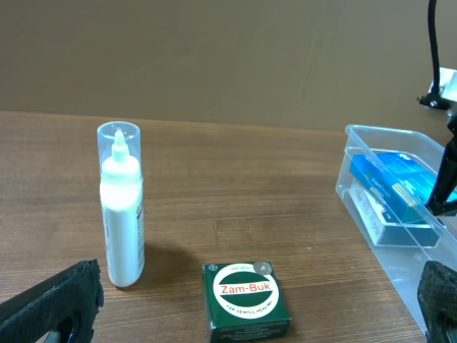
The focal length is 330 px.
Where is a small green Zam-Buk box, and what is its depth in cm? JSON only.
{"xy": [248, 317], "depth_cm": 25.6}
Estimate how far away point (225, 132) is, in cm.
59.3
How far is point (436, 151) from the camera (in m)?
0.451
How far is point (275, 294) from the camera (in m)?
0.279
